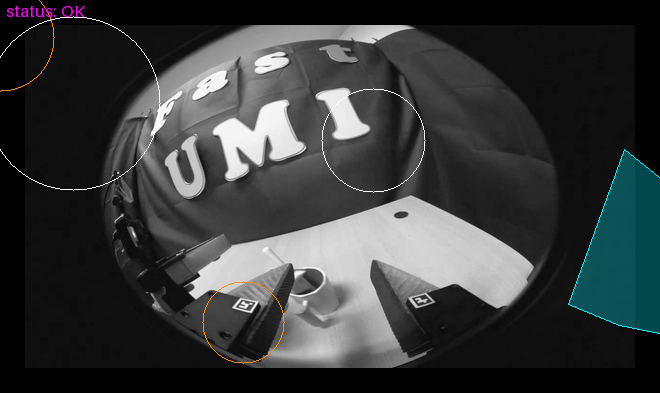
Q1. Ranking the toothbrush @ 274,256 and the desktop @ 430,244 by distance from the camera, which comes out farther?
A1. The desktop.

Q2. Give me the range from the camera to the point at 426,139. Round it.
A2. 0.63 m.

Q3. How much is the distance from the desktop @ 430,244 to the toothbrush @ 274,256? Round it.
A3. 0.36 m.

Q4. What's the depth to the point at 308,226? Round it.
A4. 0.69 m.

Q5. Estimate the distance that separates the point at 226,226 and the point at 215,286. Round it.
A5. 0.37 m.

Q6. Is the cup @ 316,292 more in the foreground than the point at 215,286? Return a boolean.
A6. True

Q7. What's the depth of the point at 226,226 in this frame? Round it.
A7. 0.63 m.

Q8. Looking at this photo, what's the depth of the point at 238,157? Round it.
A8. 0.56 m.

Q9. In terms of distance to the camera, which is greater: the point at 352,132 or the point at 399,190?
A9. The point at 399,190.

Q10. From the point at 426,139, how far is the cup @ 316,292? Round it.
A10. 0.86 m.

